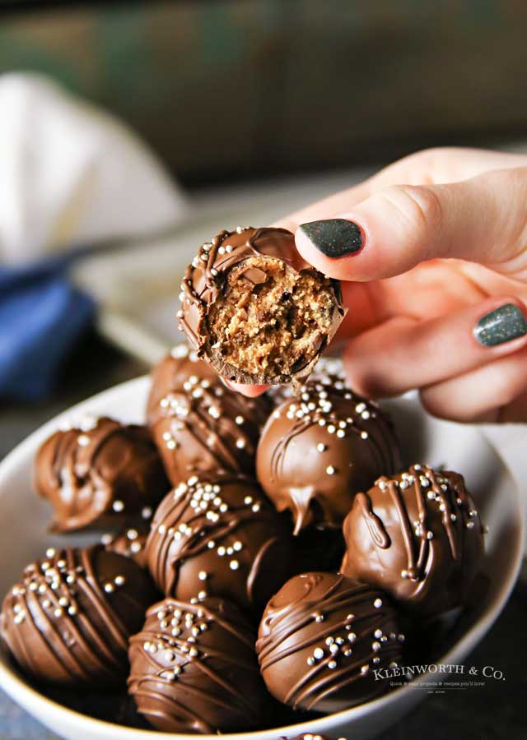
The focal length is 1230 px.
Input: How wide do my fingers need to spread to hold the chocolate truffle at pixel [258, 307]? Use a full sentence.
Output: The chocolate truffle at pixel [258, 307] has a width of 3.4 cm.
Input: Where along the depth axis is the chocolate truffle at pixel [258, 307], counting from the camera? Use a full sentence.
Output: The chocolate truffle at pixel [258, 307] has a depth from the camera of 26.5 cm.
